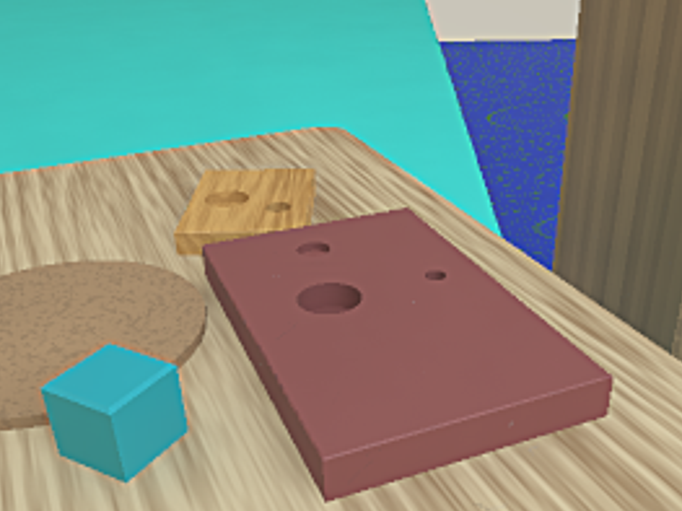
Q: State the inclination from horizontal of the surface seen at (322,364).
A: 0 degrees
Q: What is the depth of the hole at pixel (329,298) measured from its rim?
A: 9 millimetres
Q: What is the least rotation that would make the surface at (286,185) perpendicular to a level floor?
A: 90 degrees
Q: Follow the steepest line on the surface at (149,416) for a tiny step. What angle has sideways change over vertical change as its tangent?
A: 0 degrees
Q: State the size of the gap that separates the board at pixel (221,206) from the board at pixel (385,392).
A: 5 millimetres
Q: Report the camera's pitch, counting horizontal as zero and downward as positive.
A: 26 degrees
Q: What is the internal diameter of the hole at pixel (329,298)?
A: 21 millimetres
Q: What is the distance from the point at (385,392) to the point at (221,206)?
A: 170 millimetres
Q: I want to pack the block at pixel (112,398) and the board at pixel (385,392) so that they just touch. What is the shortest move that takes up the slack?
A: 25 millimetres
